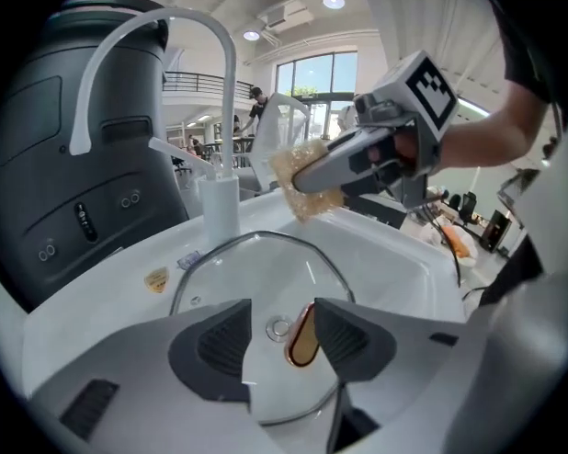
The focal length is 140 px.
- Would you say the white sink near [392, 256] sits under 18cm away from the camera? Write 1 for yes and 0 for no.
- 0
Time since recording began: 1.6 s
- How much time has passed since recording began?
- 1.6 s
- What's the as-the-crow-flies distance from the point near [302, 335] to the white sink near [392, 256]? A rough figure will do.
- 25cm
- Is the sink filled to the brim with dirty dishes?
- No, it is not.
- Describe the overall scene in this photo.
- A gripper's jaws hold a clear round lid with a dark rim and a gold-toned handle over a white sink. A second gripper, with a black-and-white square marker on it, holds a yellowish sponge beside a white curved faucet. Behind them is a bright indoor space with large windows and people in the background.
